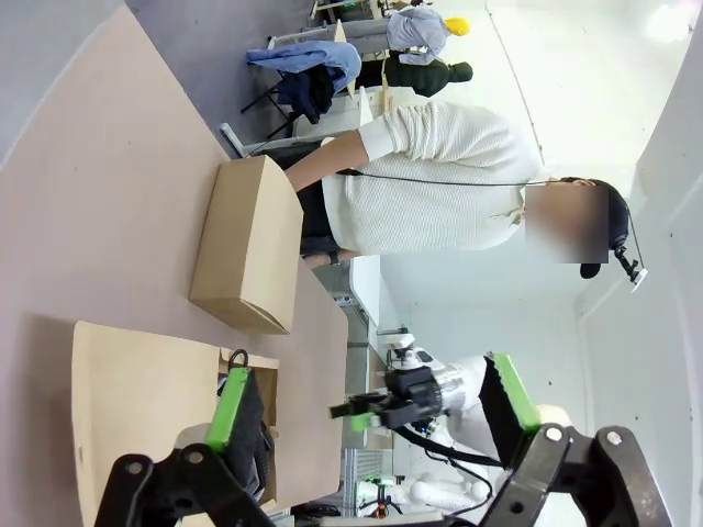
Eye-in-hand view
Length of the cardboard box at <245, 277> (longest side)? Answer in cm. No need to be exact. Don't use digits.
Twenty-eight centimetres.

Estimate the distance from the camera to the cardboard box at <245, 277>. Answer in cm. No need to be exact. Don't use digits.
Fifty-two centimetres.

